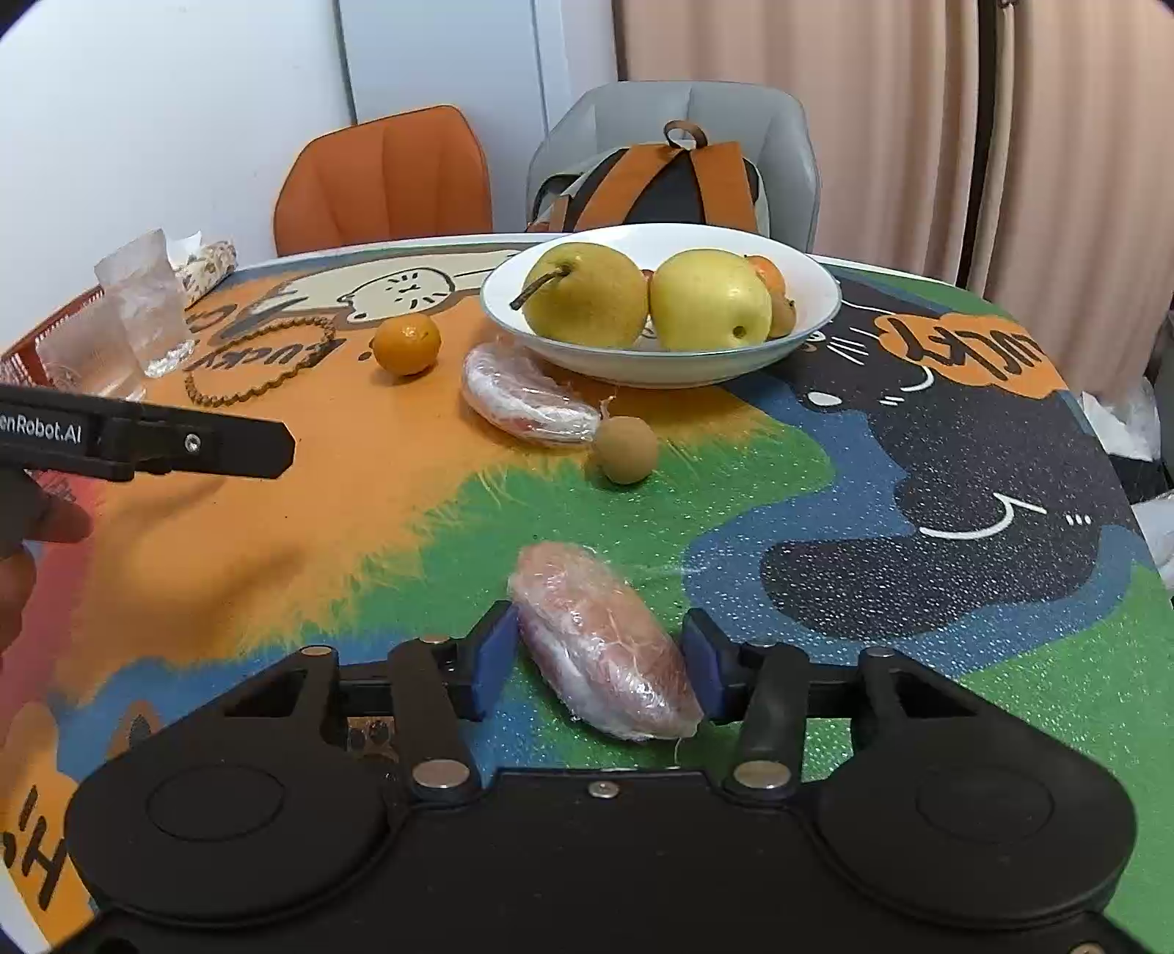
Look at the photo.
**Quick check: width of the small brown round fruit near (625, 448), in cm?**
Around 2.6 cm, I'd say.

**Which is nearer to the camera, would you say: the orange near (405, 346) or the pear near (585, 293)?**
Looks like the pear.

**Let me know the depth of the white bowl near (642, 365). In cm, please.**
It's roughly 23.7 cm from the lens.

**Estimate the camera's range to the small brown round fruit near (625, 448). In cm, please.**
Around 21.7 cm.

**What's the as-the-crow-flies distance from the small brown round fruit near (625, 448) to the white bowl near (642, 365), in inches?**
Approximately 1.7 in.

